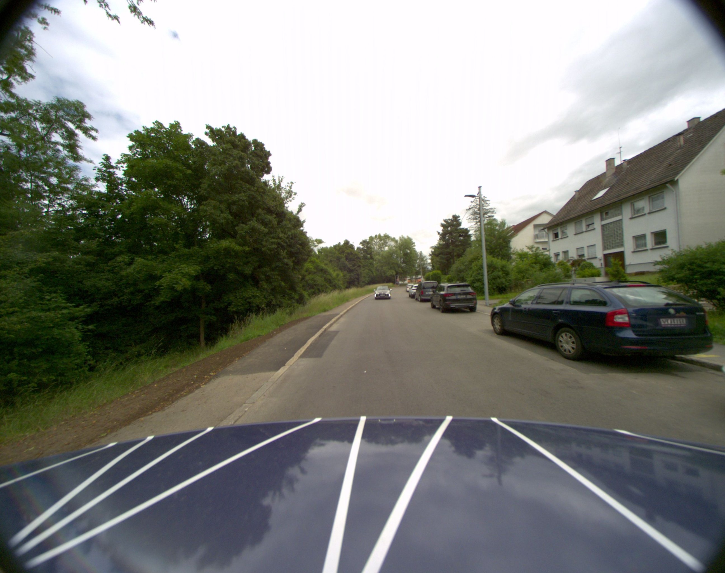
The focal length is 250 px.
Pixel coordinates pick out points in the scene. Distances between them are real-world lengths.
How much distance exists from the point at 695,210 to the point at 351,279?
1546 inches

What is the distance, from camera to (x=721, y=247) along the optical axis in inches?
690

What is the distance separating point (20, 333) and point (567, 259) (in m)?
42.2

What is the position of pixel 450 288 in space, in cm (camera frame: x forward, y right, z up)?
(4977, 1699, 23)

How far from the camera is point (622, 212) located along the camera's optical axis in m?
22.0

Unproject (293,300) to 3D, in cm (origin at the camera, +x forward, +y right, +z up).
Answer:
(2475, -685, -105)

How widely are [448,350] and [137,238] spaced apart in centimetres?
1795

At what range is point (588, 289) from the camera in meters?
14.8

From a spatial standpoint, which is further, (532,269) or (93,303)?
(532,269)

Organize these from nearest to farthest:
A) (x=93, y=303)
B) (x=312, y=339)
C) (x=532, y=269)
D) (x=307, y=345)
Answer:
(x=307, y=345) < (x=312, y=339) < (x=93, y=303) < (x=532, y=269)

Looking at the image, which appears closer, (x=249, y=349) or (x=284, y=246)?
(x=249, y=349)

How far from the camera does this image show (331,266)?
38895 millimetres

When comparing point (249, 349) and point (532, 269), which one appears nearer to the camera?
point (249, 349)

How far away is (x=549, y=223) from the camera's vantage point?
39260 mm

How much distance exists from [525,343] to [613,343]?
6.72 ft

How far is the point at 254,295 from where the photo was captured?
536 inches

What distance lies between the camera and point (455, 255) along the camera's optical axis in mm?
58738

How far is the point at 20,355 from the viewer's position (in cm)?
727

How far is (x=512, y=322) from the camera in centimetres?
662

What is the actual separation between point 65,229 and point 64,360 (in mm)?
6240

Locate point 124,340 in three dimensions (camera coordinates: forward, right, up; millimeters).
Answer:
(12992, -12239, -2614)

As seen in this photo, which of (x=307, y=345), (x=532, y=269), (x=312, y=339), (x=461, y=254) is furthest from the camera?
(x=461, y=254)

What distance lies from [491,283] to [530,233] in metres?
24.8
